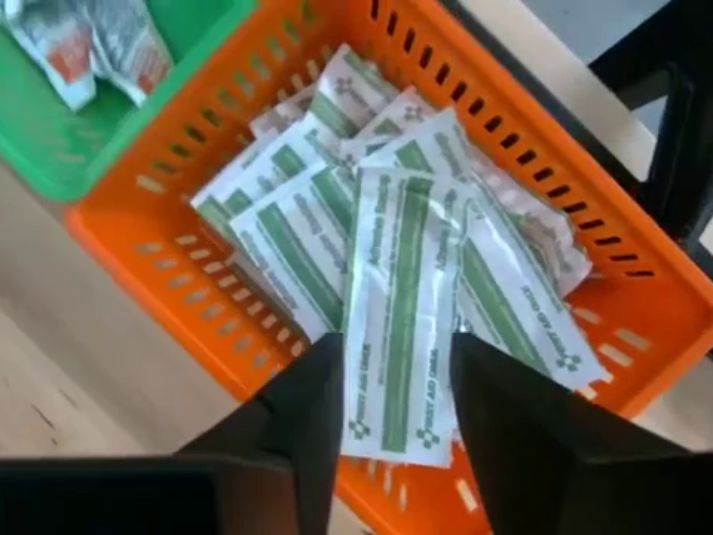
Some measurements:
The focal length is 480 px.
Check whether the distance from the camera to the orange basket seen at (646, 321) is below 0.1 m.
No
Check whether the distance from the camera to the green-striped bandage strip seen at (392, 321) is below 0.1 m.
No
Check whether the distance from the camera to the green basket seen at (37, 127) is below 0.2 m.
Yes
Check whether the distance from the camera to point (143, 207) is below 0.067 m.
No
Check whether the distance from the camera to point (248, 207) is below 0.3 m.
Yes
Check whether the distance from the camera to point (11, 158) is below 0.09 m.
No
